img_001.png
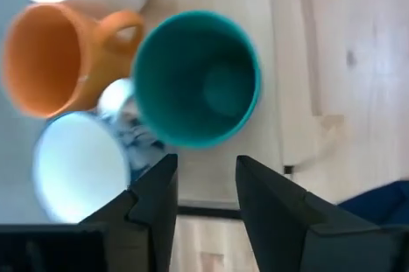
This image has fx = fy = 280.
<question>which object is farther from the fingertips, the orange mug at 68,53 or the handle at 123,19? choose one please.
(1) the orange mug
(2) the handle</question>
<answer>(1) the orange mug</answer>
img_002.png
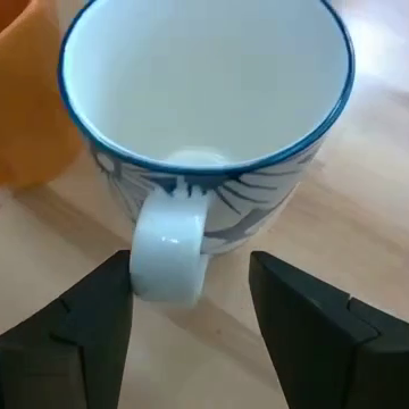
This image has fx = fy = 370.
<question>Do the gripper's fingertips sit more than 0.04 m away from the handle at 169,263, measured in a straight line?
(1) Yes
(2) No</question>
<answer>(2) No</answer>
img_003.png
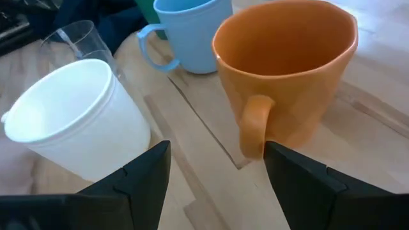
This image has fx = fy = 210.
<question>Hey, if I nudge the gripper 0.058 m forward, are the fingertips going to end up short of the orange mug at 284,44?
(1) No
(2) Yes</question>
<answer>(2) Yes</answer>
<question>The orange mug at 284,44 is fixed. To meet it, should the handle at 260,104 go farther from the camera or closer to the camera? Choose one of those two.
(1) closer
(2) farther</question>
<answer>(2) farther</answer>
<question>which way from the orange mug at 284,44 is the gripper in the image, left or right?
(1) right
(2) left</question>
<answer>(2) left</answer>
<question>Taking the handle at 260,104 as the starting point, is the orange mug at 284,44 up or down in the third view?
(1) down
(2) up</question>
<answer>(2) up</answer>
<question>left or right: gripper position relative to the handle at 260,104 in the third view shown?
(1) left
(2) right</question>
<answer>(1) left</answer>
